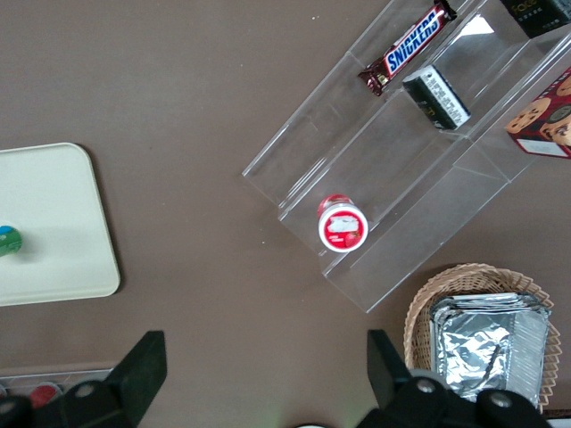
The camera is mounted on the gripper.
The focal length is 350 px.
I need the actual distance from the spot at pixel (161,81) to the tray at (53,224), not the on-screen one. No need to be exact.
about 30 cm
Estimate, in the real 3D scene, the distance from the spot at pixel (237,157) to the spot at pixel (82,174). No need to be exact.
about 26 cm
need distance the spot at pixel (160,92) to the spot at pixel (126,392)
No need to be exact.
about 50 cm
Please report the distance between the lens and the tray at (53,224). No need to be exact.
about 58 cm
